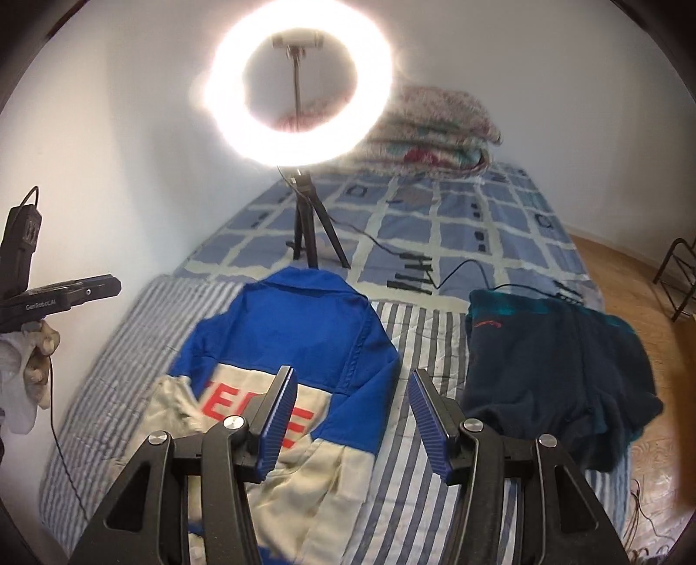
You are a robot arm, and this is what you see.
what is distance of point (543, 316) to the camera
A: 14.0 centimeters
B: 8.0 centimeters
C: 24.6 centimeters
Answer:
C
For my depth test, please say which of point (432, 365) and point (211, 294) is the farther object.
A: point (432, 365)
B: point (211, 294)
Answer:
B
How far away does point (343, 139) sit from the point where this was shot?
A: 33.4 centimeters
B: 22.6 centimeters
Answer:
A
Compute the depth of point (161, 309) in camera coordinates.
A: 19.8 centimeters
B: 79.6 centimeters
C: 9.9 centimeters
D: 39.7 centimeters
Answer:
D
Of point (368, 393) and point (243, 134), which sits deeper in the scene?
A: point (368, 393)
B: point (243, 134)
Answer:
B
